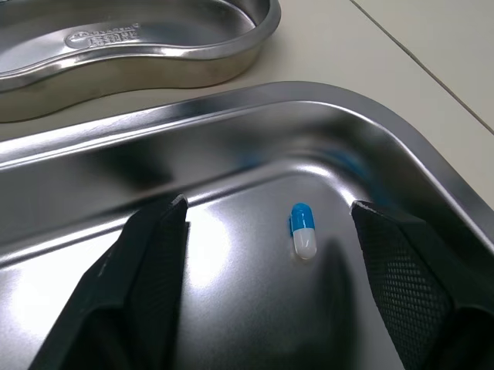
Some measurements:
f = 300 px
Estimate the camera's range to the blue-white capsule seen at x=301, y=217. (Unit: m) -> 0.107 m
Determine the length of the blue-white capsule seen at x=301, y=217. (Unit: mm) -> 20 mm
